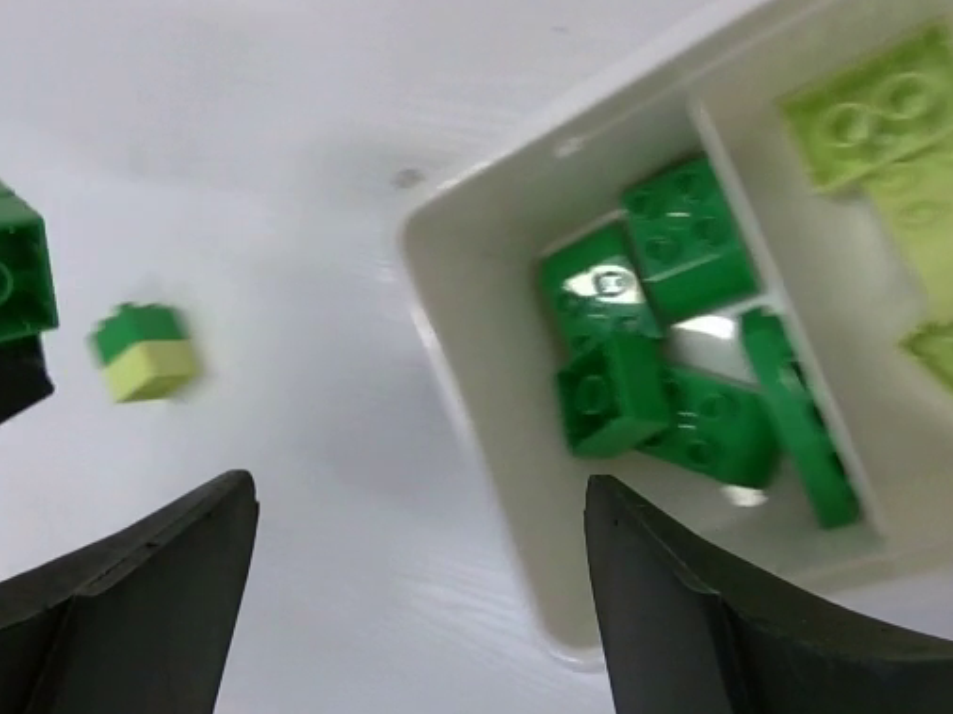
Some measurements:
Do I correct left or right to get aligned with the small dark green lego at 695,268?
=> Right.
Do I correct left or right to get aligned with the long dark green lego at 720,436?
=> Right.
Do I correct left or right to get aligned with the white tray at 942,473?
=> Right.
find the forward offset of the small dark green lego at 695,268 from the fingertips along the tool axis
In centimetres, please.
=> 10.6 centimetres.
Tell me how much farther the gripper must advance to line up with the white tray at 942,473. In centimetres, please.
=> 4.4 centimetres.
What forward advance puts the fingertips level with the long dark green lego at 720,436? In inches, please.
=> 2.5 inches.
